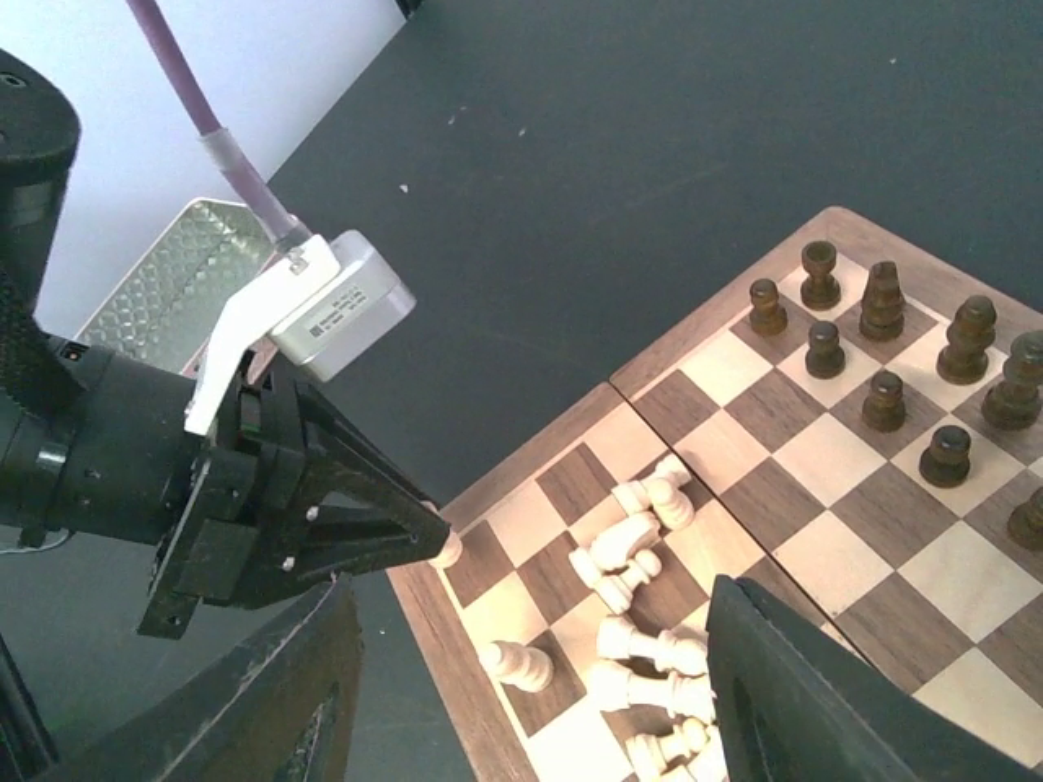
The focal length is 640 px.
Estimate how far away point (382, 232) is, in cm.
50.7
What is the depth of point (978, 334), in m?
0.224
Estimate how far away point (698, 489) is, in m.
0.267
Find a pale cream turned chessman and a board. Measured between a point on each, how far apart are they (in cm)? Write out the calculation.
Pale cream turned chessman: at (512, 663), depth ≈ 23.5 cm
Board: at (910, 562), depth ≈ 22.2 cm
Offset across the image ≈ 14.5 cm
Depth offset = 23.5 − 22.2 = 1.3 cm
Distance = √(offset across the image² + depth offset²) = √(14.5² + 1.3²) = 14.6 cm
